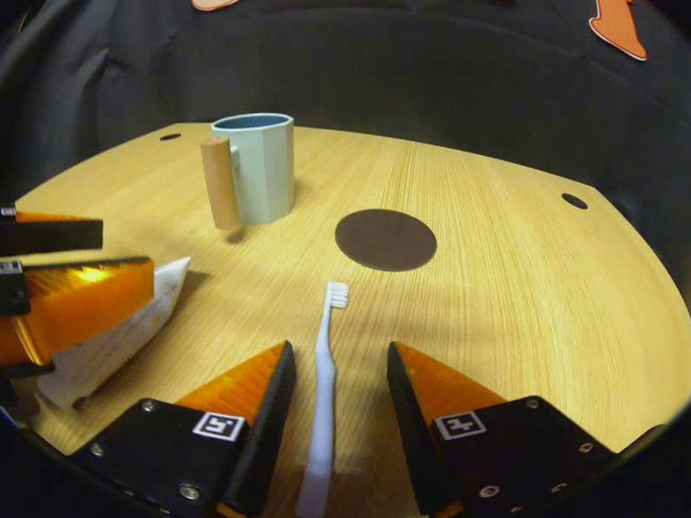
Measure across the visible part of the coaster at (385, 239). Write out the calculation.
Actual size ≈ 8.7 cm
Edge pixels: (336, 240), (436, 240)
Apparent size = 436 - 336 = 100 px
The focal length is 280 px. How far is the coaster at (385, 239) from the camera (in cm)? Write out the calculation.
Distance from the camera = focal length * actual size / apparent size = 280 * 8.7 / 100 = 24.4 cm
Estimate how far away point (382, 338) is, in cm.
15.3
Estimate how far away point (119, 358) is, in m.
0.11
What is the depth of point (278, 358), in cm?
12.2
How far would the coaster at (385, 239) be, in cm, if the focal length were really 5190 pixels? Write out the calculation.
Distance from the camera = focal length * actual size / apparent size = 5190 * 8.7 / 100 = 451.5 cm
